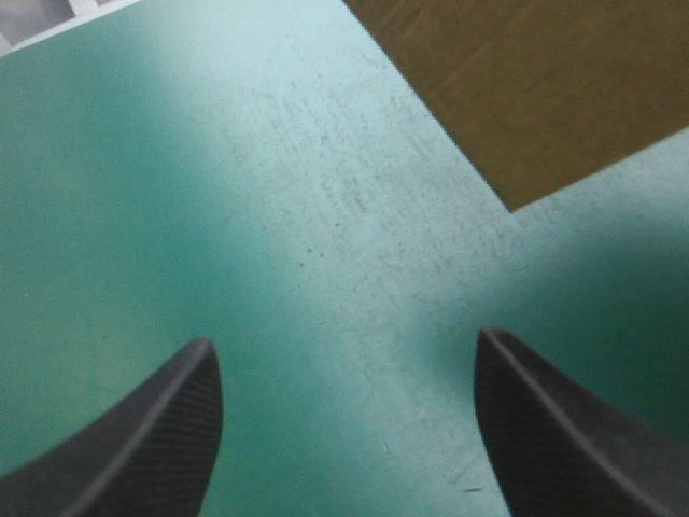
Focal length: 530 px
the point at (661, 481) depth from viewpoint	6.3 cm
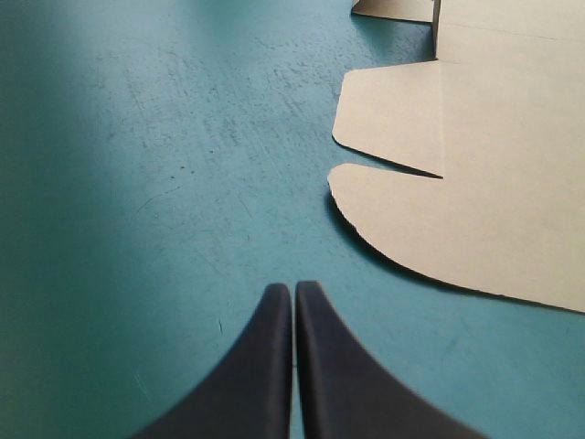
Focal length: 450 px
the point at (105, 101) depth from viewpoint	44.1 cm
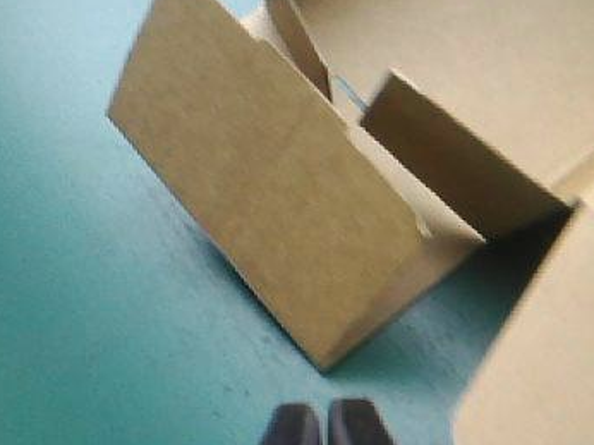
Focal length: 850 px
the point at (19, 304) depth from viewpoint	47.9 cm
